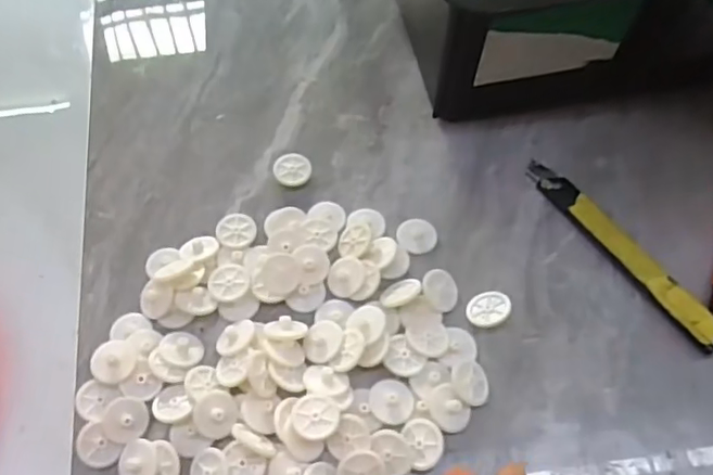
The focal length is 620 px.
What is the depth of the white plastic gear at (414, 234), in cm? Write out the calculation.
Edge pixels: (395, 236), (437, 236)
Real size ≈ 2.3 cm
Size in the image = 437 - 395 = 42 px
Distance = focal length * real size / size in the image = 620 * 2.3 / 42 = 34.0 cm
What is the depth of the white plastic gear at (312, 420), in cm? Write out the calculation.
Edge pixels: (289, 417), (340, 417)
Real size ≈ 2.3 cm
Size in the image = 340 - 289 = 51 px
Distance = focal length * real size / size in the image = 620 * 2.3 / 51 = 28.0 cm
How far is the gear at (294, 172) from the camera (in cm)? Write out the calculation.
Edge pixels: (272, 170), (312, 170)
Real size ≈ 2.4 cm
Size in the image = 312 - 272 = 40 px
Distance = focal length * real size / size in the image = 620 * 2.4 / 40 = 37.2 cm
